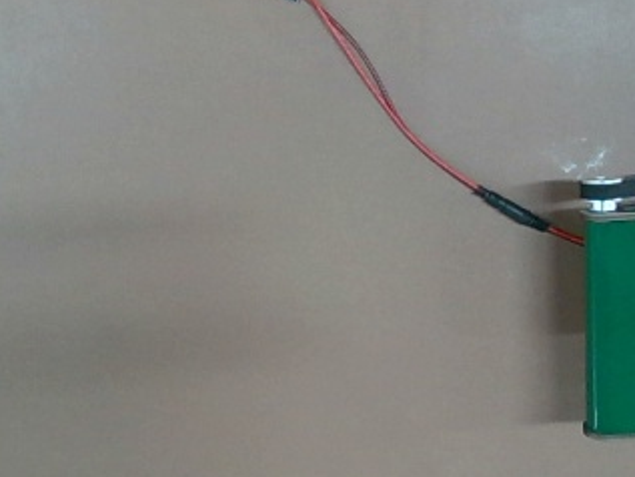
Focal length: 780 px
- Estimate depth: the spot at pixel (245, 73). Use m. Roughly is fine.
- About 0.56 meters
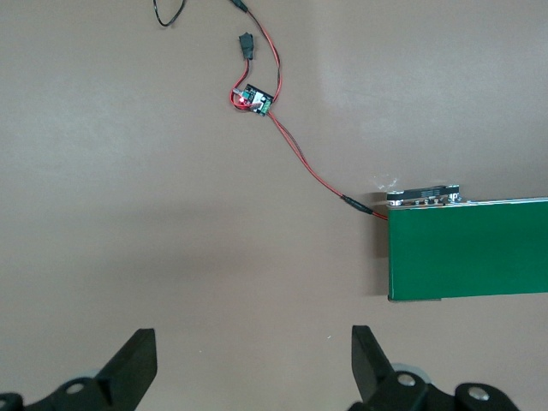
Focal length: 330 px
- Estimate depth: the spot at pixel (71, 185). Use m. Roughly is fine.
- About 0.59 meters
